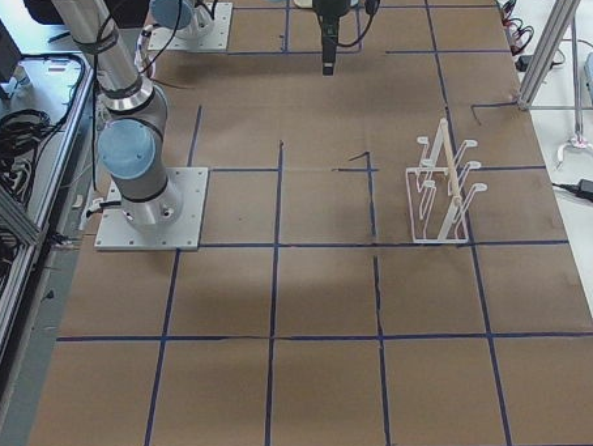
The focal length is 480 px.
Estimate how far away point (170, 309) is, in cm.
109.6
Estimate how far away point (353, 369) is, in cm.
102.3
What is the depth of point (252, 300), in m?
1.11
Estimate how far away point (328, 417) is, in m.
0.98
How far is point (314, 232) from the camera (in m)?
1.20
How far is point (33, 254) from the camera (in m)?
1.96
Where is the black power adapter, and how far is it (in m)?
(592, 187), 1.327 m
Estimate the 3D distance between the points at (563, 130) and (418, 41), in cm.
53.3
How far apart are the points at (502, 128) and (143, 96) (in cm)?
95.2
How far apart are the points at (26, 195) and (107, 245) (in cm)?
117.3
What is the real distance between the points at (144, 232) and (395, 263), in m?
0.62
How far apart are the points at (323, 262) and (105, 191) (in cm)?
60.5
